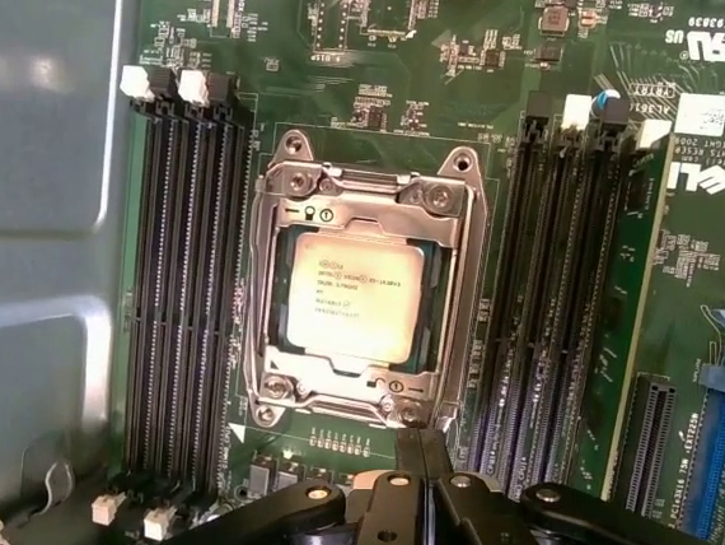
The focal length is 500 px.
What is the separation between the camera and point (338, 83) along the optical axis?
6.51 inches

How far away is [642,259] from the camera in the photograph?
0.124 m

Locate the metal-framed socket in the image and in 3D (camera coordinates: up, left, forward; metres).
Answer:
(266, 312), at (-0.013, 0.032, 0.169)

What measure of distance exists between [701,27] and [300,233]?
0.132m

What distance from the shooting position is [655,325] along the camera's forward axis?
14.9 centimetres

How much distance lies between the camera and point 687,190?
0.145 metres

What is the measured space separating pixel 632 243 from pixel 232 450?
148 mm

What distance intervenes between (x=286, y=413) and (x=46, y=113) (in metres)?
0.119

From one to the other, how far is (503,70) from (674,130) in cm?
5.3

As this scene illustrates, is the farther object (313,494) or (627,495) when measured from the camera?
(627,495)

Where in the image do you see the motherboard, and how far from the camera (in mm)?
(481, 56), 155 mm

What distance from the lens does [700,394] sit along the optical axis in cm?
14.8

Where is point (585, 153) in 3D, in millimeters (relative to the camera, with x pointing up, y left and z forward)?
(35, -65, 145)

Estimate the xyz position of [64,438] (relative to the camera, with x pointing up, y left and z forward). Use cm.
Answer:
(-5.9, 10.6, 17.9)

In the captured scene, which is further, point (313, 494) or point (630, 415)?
point (630, 415)

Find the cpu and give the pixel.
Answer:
(354, 294)

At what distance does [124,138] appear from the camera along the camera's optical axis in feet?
0.583

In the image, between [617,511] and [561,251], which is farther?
[561,251]

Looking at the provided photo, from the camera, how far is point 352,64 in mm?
164

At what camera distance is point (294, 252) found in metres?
0.164
